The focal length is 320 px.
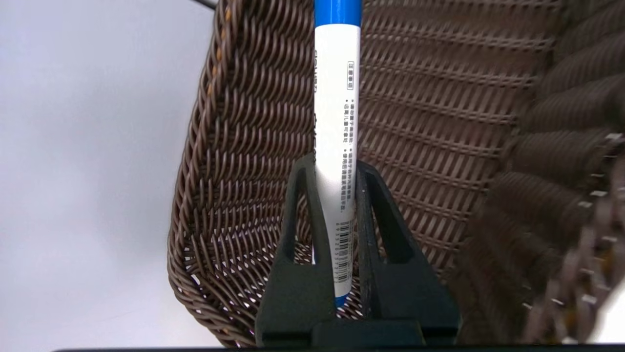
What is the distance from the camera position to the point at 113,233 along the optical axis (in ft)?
0.591

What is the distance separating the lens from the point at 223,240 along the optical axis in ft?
0.731

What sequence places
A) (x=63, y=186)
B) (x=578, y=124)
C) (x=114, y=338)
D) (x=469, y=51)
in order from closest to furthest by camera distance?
(x=578, y=124) → (x=63, y=186) → (x=469, y=51) → (x=114, y=338)

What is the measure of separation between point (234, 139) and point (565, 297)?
175mm

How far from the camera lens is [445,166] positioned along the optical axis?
7.88 inches

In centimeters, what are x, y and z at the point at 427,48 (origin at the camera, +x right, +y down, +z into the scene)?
(7.5, -8.4, 20.3)

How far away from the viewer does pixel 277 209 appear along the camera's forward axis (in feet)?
0.846

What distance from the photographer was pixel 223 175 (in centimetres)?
20.5

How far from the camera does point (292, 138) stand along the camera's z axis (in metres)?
0.235

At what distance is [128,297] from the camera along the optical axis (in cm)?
20.5

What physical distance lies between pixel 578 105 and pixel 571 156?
23 millimetres

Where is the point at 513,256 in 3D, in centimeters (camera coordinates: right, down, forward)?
(8.8, 3.4, 13.5)

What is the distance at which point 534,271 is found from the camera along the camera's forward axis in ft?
0.386

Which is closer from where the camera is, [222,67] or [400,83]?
[222,67]

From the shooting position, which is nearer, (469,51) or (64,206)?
(64,206)

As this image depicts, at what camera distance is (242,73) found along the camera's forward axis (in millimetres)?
183

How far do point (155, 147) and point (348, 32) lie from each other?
0.131 metres

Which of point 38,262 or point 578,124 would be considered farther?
point 38,262

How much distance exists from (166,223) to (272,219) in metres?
0.083

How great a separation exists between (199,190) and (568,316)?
18.6cm

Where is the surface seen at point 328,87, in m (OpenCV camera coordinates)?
(0.006, -0.031, 0.107)

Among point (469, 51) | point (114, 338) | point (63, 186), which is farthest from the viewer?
point (114, 338)

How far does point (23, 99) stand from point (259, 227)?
158mm
